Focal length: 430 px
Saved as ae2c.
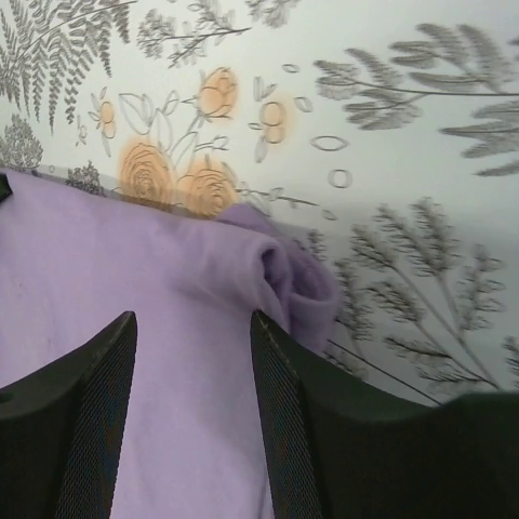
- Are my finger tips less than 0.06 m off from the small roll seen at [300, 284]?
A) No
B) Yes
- B
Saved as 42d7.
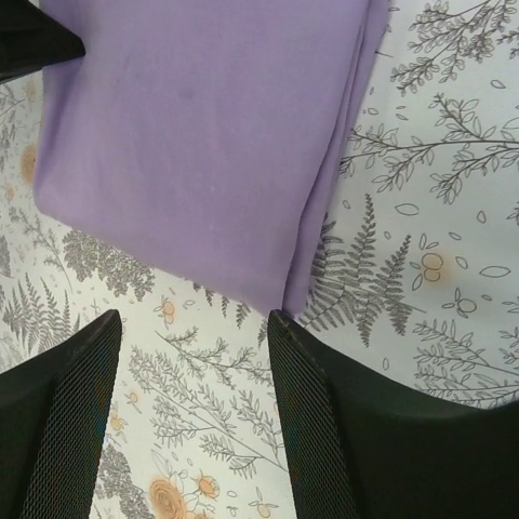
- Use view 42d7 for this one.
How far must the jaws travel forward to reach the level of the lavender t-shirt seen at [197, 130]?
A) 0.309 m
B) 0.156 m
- B
